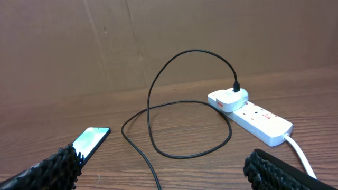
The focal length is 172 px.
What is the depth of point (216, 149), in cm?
32.5
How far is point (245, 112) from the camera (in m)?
0.366
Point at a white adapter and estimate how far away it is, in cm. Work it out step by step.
Pixel: (228, 100)
Edge pixels: (210, 104), (248, 96)
Apparent size = sqrt((248 - 210)^2 + (104 - 96)^2) = 39 px
Actual size ≈ 9.2 cm
Distance = focal length * actual size / apparent size = 172 * 9.2 / 39 = 40.6 cm
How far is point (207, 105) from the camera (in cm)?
46.5
